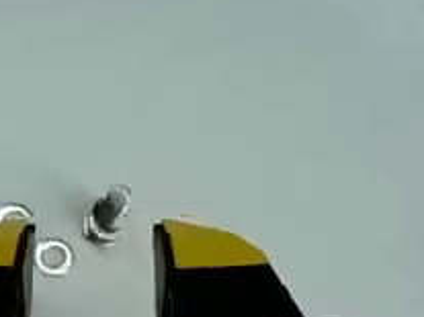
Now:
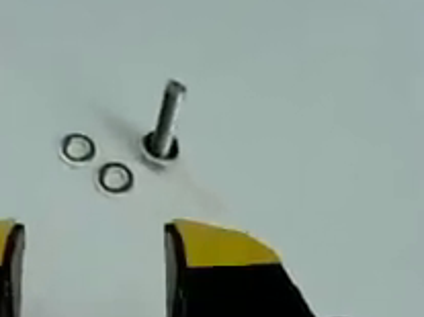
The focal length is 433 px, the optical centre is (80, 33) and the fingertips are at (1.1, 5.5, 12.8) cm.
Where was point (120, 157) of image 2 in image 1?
[60, 233]
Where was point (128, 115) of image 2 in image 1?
[71, 180]
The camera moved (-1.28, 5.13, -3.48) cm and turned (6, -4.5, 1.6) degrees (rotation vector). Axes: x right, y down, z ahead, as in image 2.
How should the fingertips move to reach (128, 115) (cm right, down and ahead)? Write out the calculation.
Match in image 1: (71, 180)
Lens distortion: small
Without the rotation = (71, 180) rotated by (-6, 4.5, -1.6) degrees = (110, 233)
Shift in y = 233 − 115 = 118 px
Pixels from centre = 233 − 33 = 200 px
Depth = (focal length × move down − pixels from centre × move ahead) ÷ shift = (433 × 5.13 − 200 × (-3.48)) ÷ 118 = (2221.29 − (-696)) ÷ 118 = 2917.29 ÷ 118 = 24.7 cm
Right of the camera = (x − centre x) × depth ÷ focal length = (128 − 80) × 24.7 ÷ 433 = 2.7 cm
Down from the camera = (y − centre y) × depth ÷ focal length = (115 − 33) × 24.7 ÷ 433 = 4.7 cm
From the fingertips = (right, down, depth) − fingertips = (2.7, 4.7, 24.7) − (1.1, 5.5, 12.8) = (1.6, -0.8, 11.9) cm
Would closing now pinch that exact spot? no
